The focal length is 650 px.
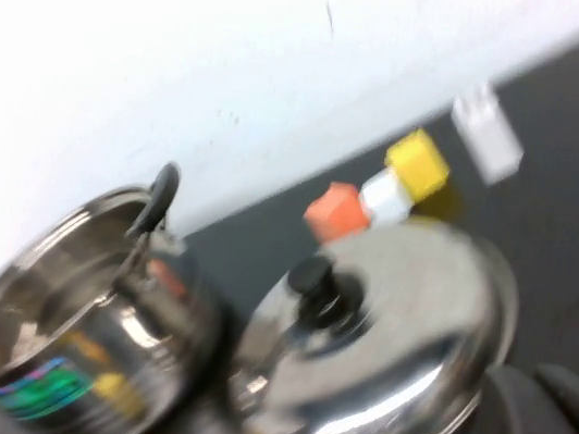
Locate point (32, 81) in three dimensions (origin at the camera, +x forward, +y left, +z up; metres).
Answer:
(0.716, 0.283, 0.150)

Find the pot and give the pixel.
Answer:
(72, 343)

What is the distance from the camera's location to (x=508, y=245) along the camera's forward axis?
1.532 ft

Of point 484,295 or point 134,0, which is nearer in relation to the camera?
point 484,295

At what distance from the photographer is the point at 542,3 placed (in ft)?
2.038

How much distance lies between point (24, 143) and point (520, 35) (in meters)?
0.552

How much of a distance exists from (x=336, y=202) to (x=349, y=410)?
250 mm

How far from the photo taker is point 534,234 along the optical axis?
18.13 inches

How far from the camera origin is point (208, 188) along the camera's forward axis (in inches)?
30.95

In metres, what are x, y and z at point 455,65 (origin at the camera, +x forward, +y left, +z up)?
(0.664, -0.164, 0.150)

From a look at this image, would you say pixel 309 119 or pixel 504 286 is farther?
pixel 309 119

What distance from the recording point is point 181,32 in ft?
2.200

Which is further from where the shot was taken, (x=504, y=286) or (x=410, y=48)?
(x=410, y=48)

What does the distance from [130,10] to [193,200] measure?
0.238 metres

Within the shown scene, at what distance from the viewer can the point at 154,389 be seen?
49.7 centimetres

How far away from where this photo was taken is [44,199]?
81.6 cm

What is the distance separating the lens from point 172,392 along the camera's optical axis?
0.506 m

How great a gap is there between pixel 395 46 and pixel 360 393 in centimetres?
39.6
